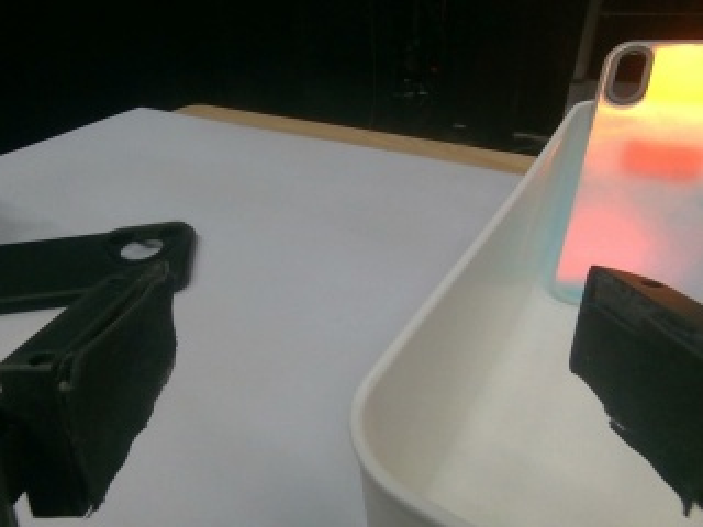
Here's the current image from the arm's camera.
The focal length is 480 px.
Between the point at (x=657, y=319) and the translucent phone case near (x=675, y=154), the object deeper in the scene is the translucent phone case near (x=675, y=154).
The z-distance from the camera to the point at (x=51, y=121) is 108.8 centimetres.
The camera's distance to the point at (x=411, y=380) comes out to 13.3 centimetres.
The camera sees the point at (x=339, y=236) at a depth of 35.1 centimetres.
From the viewpoint of this photo, the point at (x=36, y=486) is 6.5 centimetres away.
